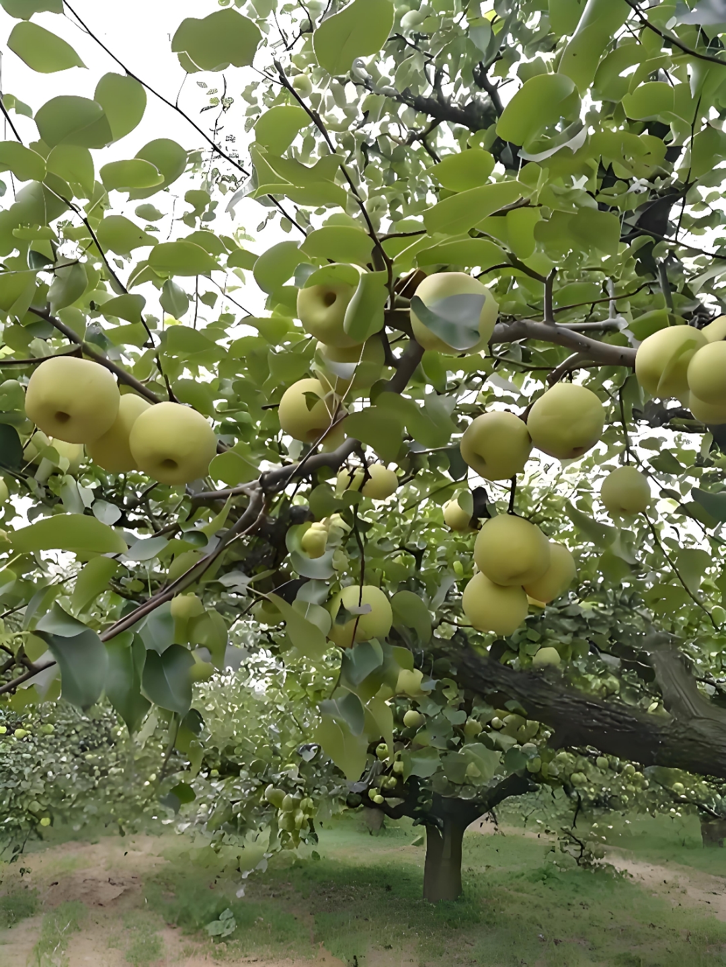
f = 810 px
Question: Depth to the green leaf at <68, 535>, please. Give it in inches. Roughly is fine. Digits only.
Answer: 25

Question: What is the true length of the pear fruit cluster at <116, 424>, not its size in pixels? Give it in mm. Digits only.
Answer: 191

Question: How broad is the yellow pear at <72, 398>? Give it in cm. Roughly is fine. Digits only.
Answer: 9

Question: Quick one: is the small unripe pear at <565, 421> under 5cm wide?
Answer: no

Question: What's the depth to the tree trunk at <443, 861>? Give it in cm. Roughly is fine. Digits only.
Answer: 484

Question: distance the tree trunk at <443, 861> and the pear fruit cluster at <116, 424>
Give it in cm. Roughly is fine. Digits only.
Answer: 470

